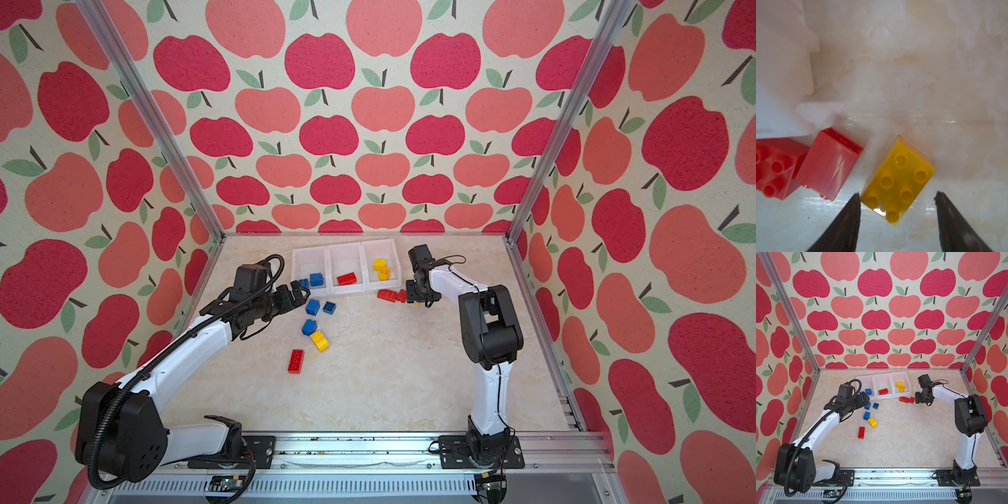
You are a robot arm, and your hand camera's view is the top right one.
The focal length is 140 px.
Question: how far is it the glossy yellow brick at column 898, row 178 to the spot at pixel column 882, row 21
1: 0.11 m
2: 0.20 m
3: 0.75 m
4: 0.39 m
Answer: 1

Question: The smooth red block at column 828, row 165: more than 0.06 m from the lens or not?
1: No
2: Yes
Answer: 2

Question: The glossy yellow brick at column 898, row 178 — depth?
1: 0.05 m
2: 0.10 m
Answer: 2

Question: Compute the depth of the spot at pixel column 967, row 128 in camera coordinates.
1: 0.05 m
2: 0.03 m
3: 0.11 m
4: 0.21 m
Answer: 3

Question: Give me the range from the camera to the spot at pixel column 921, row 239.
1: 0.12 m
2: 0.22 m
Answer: 1

